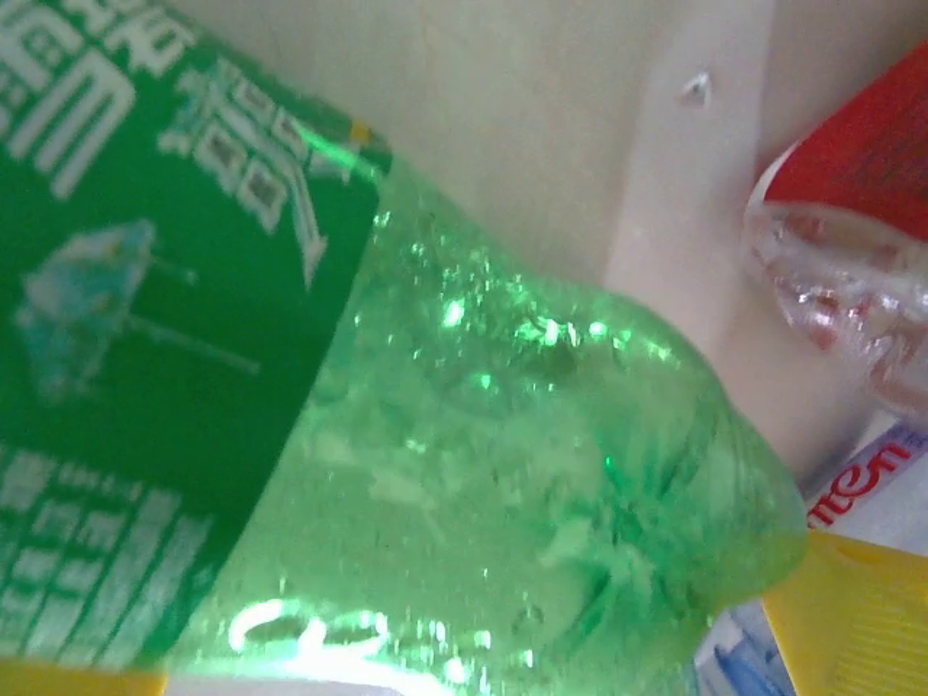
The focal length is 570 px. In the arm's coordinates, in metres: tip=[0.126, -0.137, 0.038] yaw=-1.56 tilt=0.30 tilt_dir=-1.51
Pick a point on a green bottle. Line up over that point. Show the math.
Green bottle: at (479, 479)
Where the gripper would land: (474, 559)
Error right in the picture ≈ -0.001 m
Error up in the picture ≈ 0.022 m
Picture right, in the arm's axes = (cos(yaw), sin(yaw)) = (cos(-1.56), sin(-1.56)) = (0.011, -1.000)
Picture up, in the arm's axes = (-sin(yaw), cos(yaw)) = (1.000, 0.011)
Move = error right · picture right + error up · picture up = -0.001 · (0.011, -1.000) + 0.022 · (1.000, 0.011) = (0.022, 0.001) m
Target = tip + move = (0.126, -0.137) + (0.022, 0.001) = (0.148, -0.136) m
Distance to move = √(0.022² + 0.001²) = 0.022 m
Lined up before moving (within 0.02 m)? 0.022 ≥ 0.02, so no
